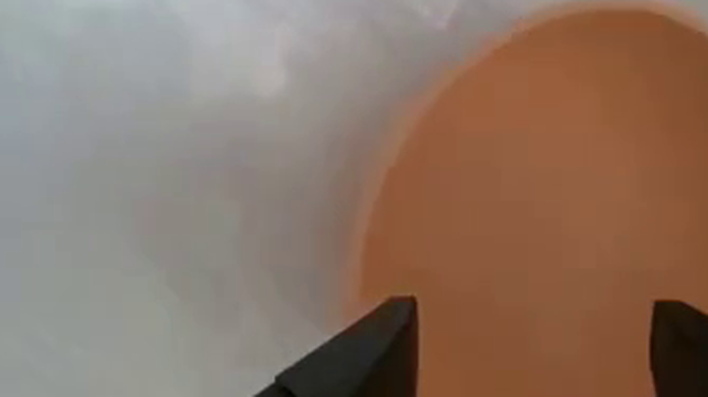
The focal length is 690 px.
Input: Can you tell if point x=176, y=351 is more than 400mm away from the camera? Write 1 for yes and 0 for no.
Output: 0
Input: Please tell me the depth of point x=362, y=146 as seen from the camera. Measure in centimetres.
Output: ~25cm
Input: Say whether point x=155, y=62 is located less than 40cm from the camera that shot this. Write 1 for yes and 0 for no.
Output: 1
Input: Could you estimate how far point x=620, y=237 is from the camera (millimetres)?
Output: ~240mm
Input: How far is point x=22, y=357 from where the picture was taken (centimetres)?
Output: ~23cm
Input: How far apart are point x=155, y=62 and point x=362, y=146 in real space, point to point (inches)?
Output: ~3in
